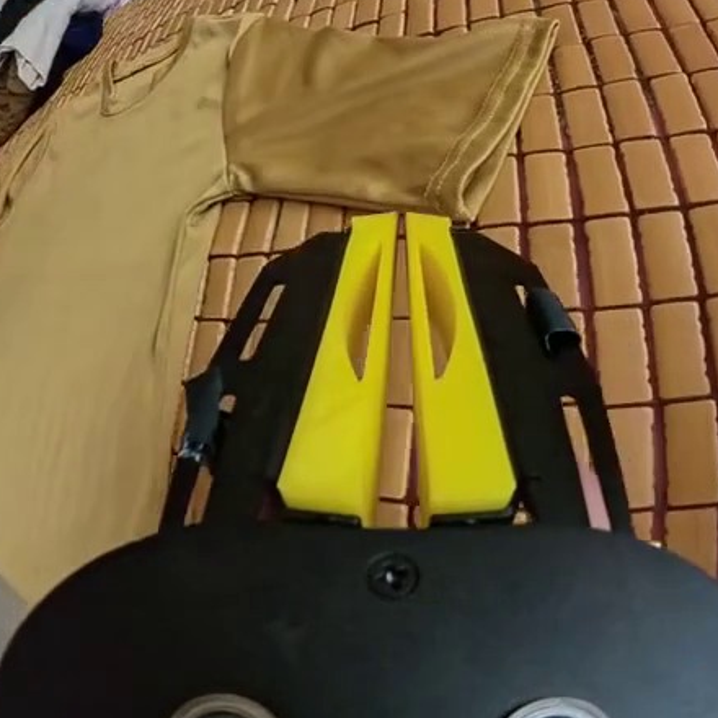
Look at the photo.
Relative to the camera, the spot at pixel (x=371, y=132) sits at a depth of 22.8 centimeters.
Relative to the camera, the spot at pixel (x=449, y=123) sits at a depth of 20.5 centimeters.
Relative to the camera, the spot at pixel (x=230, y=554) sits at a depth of 5.7 centimeters.
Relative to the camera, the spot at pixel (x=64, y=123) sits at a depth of 46.7 centimeters.
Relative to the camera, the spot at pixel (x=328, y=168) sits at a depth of 23.4 centimeters.
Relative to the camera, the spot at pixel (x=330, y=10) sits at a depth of 28.0 centimeters.
